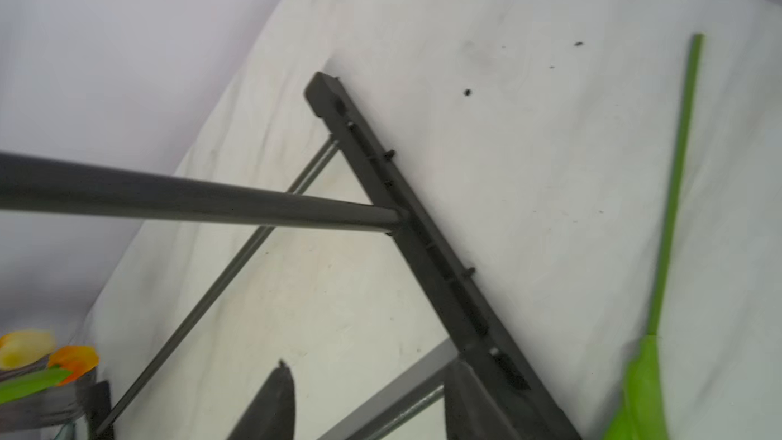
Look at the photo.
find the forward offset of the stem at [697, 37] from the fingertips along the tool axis Looks like 14.1 centimetres.
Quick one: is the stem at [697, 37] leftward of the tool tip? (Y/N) N
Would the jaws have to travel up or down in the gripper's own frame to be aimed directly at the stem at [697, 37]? Move the gripper up.
